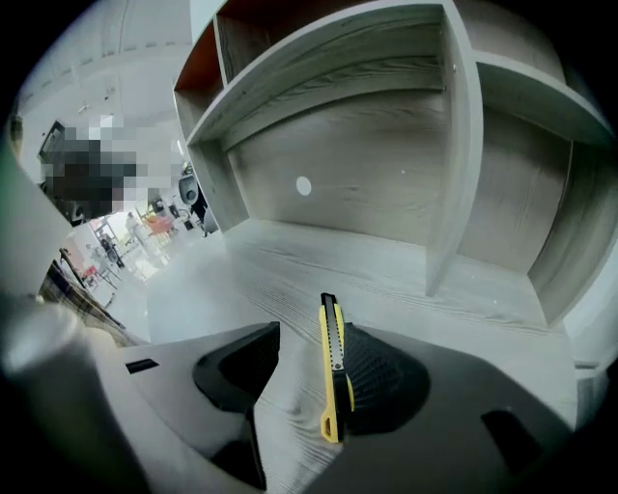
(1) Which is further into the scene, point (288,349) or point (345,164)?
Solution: point (345,164)
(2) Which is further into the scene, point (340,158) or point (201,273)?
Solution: point (201,273)
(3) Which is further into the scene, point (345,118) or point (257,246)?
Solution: point (257,246)
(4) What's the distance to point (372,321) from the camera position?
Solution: 16.2 cm
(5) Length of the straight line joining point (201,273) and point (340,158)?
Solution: 41.8 cm
